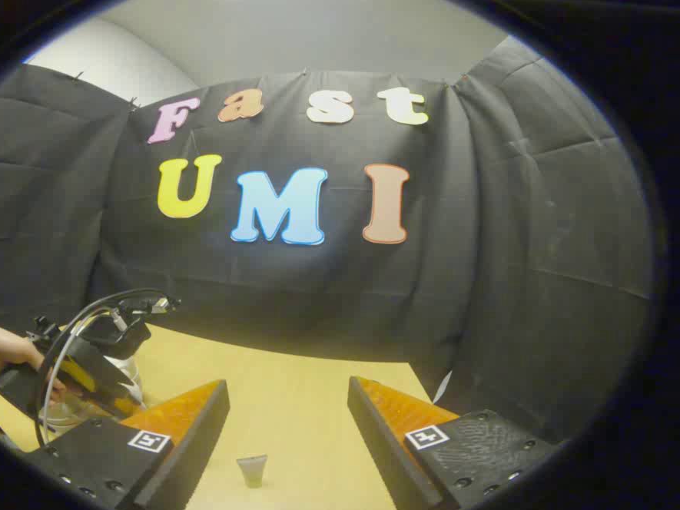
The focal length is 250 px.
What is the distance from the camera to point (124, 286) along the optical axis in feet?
2.59

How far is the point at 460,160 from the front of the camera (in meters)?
0.80

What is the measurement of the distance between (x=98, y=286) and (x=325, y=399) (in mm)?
1246

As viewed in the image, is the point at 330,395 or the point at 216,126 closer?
the point at 330,395

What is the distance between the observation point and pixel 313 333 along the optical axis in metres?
0.79

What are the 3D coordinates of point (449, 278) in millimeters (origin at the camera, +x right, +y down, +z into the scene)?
(382, 83, 778)

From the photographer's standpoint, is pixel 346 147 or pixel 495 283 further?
pixel 346 147

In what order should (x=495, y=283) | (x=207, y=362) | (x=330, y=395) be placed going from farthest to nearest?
(x=495, y=283) > (x=207, y=362) > (x=330, y=395)

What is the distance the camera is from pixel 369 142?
0.82m

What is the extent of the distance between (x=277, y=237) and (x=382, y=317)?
467 mm

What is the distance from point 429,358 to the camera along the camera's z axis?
77.8cm

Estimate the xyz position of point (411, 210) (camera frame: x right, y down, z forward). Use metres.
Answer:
(0.250, -0.174, 0.805)

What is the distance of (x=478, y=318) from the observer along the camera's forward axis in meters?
0.68

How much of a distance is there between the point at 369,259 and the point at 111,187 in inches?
52.32

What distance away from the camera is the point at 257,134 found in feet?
2.73

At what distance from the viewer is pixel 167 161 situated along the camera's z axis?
2.713 ft

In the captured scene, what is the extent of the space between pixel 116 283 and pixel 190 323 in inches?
19.54

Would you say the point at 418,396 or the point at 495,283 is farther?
the point at 495,283

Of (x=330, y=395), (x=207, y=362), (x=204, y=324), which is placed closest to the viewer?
(x=330, y=395)

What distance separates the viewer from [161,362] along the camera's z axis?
0.45m

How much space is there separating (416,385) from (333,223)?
61.2 centimetres

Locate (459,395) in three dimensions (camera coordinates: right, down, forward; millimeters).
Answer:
(434, 502, 614)

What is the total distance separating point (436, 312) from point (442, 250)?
0.24 meters
